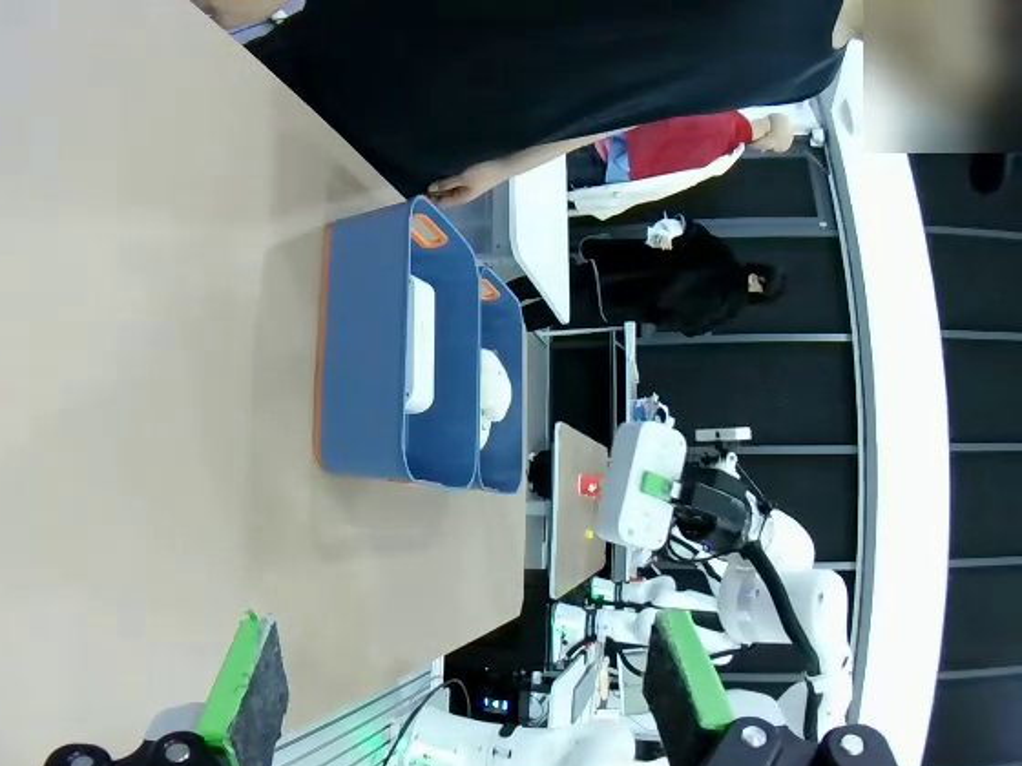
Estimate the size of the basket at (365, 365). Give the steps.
Actual size ~ 25.2 cm
Opposite edges: (395, 478), (404, 205)
Size in pixels = sqrt((404 - 395)**2 + (478 - 205)**2) = 273 px
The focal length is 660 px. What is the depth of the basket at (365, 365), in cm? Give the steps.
Distance from the camera = focal length * actual size / size in pixels = 660 * 25.2 / 273 = 60.9 cm
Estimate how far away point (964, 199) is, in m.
3.42
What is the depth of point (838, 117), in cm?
380.0
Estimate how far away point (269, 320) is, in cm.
54.0
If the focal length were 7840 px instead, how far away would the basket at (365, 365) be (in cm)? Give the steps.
Distance from the camera = focal length * actual size / size in pixels = 7840 * 25.2 / 273 = 723.7 cm
